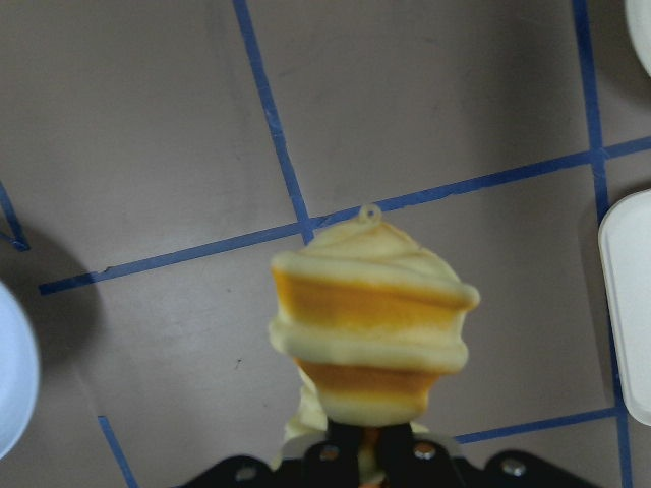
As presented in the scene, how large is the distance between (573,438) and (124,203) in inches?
18.12

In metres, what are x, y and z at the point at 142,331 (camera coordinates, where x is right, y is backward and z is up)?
(-0.169, -0.433, -0.080)

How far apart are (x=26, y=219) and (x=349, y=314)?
15.10 inches

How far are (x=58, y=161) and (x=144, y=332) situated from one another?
0.543 feet

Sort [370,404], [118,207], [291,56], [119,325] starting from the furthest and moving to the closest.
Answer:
1. [119,325]
2. [118,207]
3. [291,56]
4. [370,404]

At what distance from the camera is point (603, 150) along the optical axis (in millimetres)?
367

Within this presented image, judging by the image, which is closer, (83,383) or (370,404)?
(370,404)

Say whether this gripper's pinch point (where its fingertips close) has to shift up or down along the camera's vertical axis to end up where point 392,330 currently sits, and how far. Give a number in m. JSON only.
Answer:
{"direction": "up", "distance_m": 0.033}

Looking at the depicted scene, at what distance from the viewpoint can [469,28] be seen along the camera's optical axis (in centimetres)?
34.7

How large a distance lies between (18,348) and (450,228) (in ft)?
1.34

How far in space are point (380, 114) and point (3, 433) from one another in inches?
17.23

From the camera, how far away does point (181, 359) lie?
44.0 cm

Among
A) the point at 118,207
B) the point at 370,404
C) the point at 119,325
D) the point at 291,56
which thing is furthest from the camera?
the point at 119,325

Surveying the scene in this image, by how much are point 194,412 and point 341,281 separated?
38.2 cm

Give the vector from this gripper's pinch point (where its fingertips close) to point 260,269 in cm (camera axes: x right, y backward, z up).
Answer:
(-7.0, -25.0, 3.5)

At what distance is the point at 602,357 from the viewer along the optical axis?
41.8cm

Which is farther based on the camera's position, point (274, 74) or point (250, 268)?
point (250, 268)

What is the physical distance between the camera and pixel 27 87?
374 millimetres

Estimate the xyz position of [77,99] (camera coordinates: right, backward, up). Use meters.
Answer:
(-0.199, -0.375, 0.115)

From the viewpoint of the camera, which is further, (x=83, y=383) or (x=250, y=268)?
(x=83, y=383)

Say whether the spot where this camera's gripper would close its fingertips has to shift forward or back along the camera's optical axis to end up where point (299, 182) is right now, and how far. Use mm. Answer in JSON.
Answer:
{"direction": "forward", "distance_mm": 226}

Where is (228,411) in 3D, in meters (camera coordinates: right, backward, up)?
(-0.095, -0.454, -0.161)

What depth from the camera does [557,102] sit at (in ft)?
1.18

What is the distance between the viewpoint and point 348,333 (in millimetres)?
132

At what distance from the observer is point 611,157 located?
1.208 ft

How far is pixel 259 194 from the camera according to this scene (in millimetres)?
390

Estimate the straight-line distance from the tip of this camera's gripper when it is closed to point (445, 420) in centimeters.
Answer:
32.1
